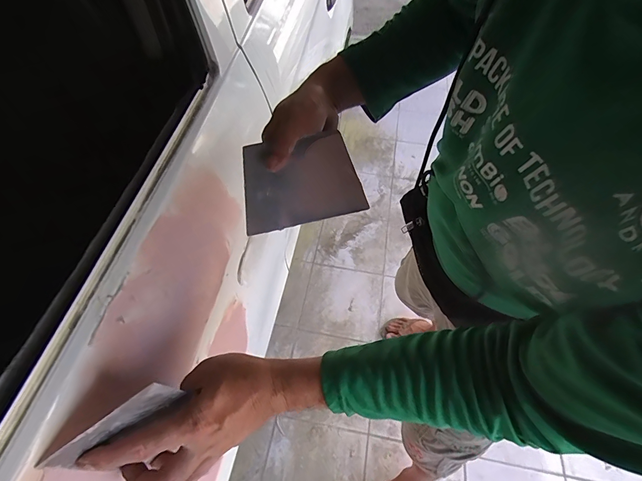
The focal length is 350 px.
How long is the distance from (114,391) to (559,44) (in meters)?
0.438

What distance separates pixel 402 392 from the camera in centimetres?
31.4

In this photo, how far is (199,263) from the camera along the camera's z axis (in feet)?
1.454

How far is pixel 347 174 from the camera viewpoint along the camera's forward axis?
1.347ft

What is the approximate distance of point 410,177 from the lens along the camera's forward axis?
1.888 m

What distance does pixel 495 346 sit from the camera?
320mm

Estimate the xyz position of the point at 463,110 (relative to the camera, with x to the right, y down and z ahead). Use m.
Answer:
(0.123, -0.113, 0.303)

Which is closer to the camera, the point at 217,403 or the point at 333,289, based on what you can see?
the point at 217,403

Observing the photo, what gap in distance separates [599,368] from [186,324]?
0.388 meters

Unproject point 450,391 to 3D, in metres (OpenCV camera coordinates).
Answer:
(0.114, 0.133, 0.306)

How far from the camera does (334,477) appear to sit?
3.553 ft

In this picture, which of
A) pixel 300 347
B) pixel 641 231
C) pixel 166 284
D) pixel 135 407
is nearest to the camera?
pixel 641 231

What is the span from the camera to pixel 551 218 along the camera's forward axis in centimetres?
22.8

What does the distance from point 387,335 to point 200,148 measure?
3.544ft

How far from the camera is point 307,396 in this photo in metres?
0.325

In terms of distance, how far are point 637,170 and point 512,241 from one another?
0.108 metres

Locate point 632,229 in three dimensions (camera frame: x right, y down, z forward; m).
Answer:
(0.153, -0.005, 0.171)

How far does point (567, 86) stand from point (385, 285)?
1292 mm

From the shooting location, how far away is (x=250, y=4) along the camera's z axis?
591 mm

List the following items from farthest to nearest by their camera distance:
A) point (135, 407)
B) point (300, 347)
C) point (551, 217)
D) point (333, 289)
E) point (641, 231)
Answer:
point (333, 289), point (300, 347), point (135, 407), point (551, 217), point (641, 231)

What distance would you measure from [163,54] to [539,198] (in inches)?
20.76

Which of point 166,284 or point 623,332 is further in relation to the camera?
point 166,284

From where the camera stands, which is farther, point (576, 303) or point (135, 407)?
point (135, 407)
